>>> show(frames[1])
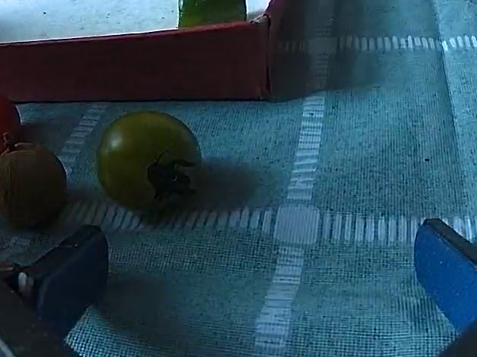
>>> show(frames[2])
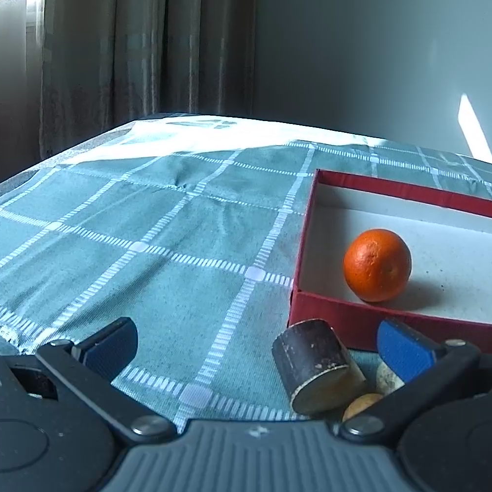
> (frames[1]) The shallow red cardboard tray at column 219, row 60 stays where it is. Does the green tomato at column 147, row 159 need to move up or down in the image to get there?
up
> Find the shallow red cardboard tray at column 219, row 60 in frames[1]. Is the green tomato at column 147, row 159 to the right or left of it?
left
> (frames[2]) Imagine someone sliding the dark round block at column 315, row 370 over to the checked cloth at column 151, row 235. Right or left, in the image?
left
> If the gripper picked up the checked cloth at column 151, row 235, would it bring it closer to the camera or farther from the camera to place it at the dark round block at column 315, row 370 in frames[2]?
closer
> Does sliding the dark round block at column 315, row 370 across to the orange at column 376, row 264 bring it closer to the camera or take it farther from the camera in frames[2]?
farther
